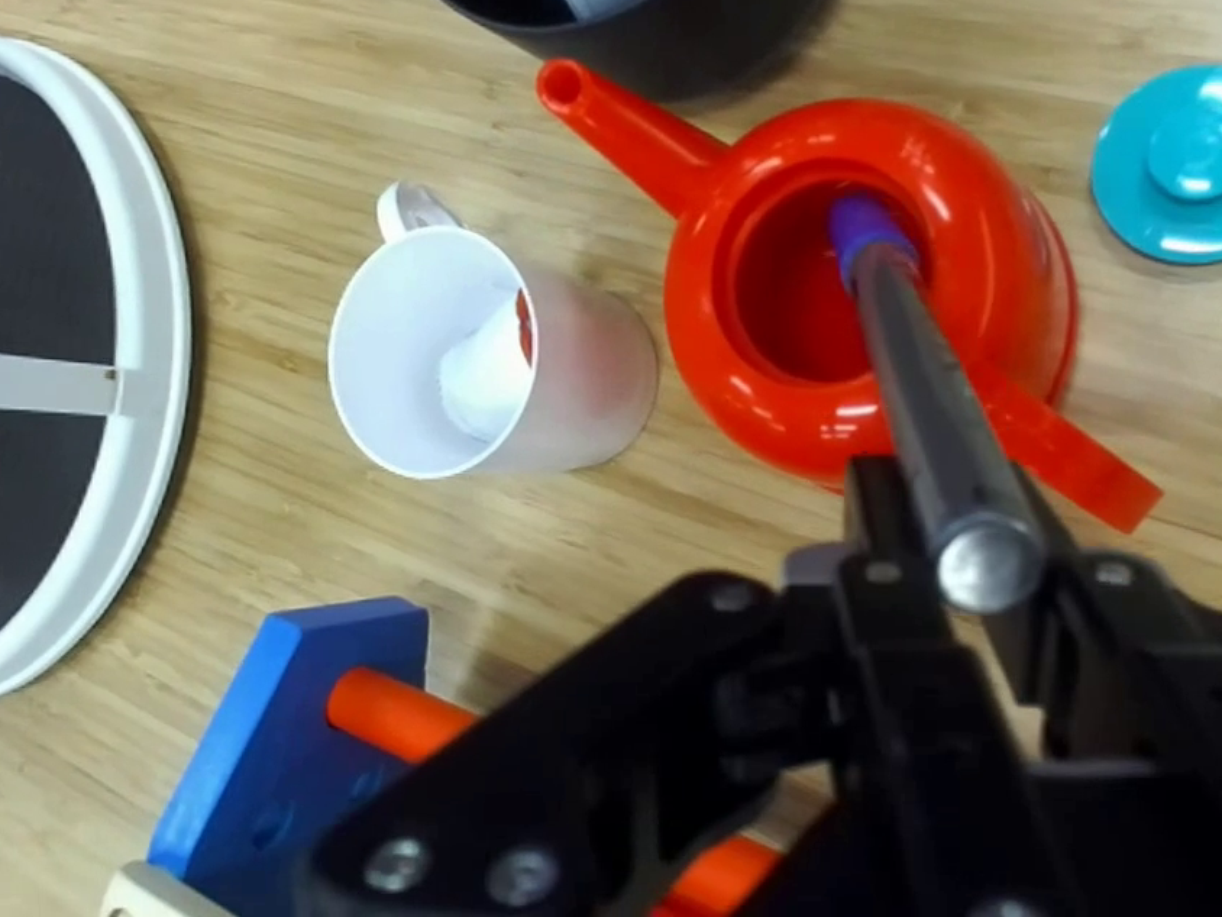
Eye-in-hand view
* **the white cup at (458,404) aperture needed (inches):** 3
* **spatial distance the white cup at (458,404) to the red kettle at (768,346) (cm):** 11
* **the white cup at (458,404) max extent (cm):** 10
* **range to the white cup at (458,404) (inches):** 13
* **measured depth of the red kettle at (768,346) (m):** 0.27
